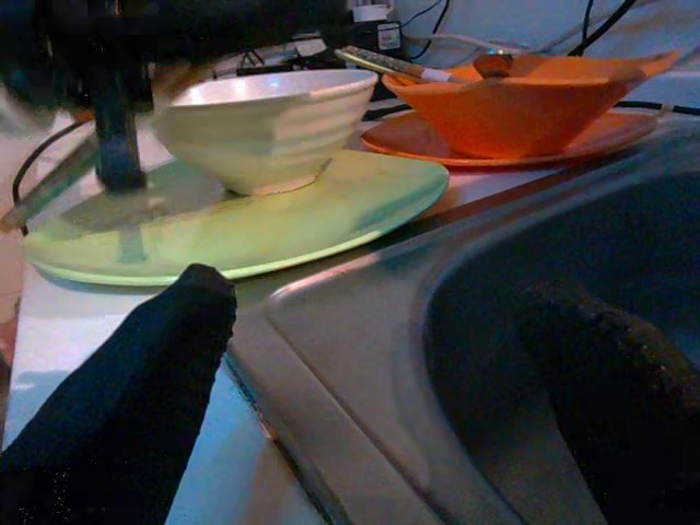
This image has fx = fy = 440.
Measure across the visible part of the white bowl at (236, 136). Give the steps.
Real span: about 11.2 cm
Edge pixels: (164, 143), (354, 126)
Apparent span = sqrt((354 - 164)^2 + (143 - 126)^2) = 191 px
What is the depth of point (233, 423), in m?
0.124
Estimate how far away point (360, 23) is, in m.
0.630
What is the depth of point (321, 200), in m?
0.254
